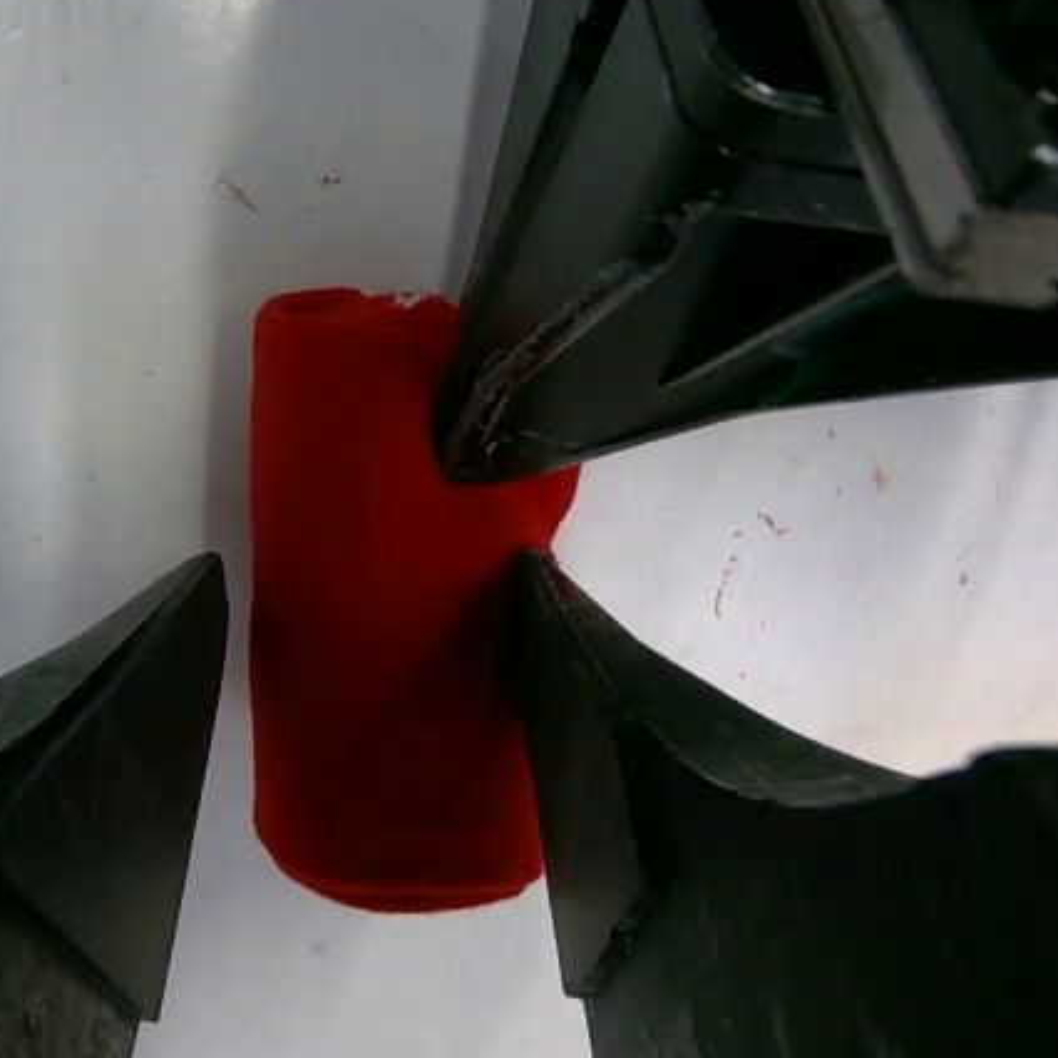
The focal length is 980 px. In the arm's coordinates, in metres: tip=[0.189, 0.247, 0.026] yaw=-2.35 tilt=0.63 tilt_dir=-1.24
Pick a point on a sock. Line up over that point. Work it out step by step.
Sock: at (393, 795)
Going straight down, the gripper lands at: (365, 578)
Offset right in the picture ≈ -0.001 m
Offset up in the picture ≈ -0.028 m
Picture right, in the arm's axes = (cos(yaw), sin(yaw)) = (cos(-2.35), sin(-2.35)) = (-0.703, -0.711)
Picture up, in the arm's axes = (-sin(yaw), cos(yaw)) = (0.711, -0.703)
Move = offset right · picture right + offset up · picture up = -0.001 · (-0.703, -0.711) + (-0.028) · (0.711, -0.703) = (-0.019, 0.020) m
Goal = tip + move = (0.189, 0.247) + (-0.019, 0.020) = (0.170, 0.267) m
Distance to move = √((-0.019)² + 0.020²) = 0.028 m
Already lined up (within 0.02 m)? 0.028 ≥ 0.02, so no
